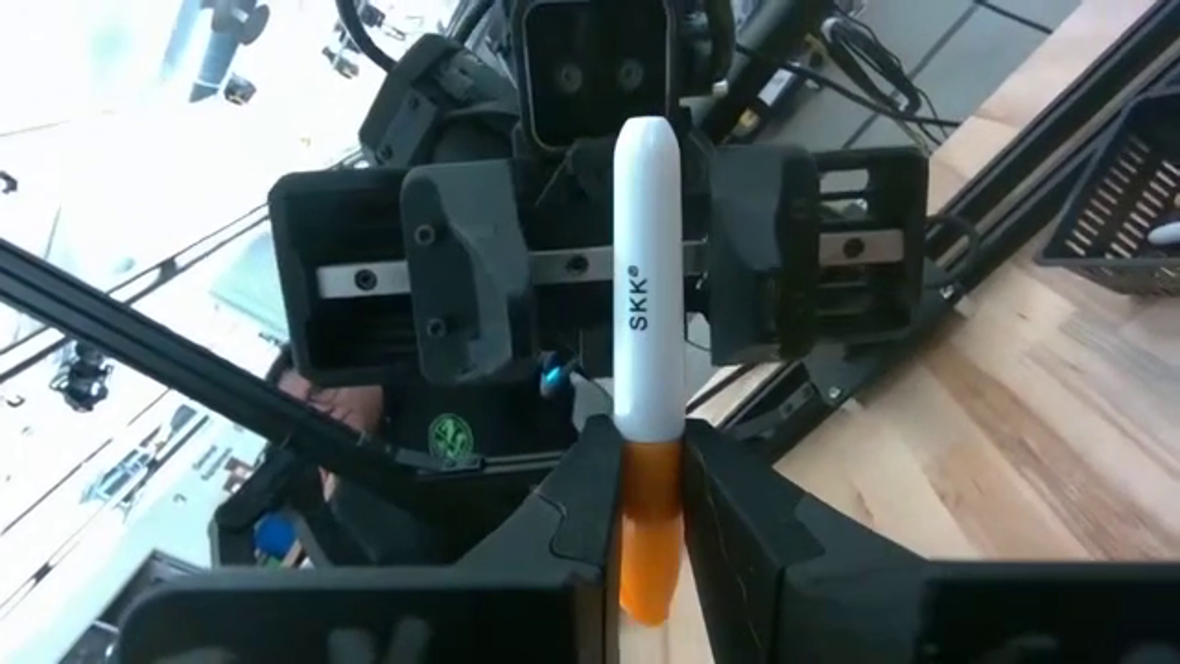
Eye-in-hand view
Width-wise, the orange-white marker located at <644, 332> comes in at 1.2cm.
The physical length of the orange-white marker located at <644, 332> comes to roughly 8.3cm.
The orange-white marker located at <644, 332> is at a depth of 9.8cm.
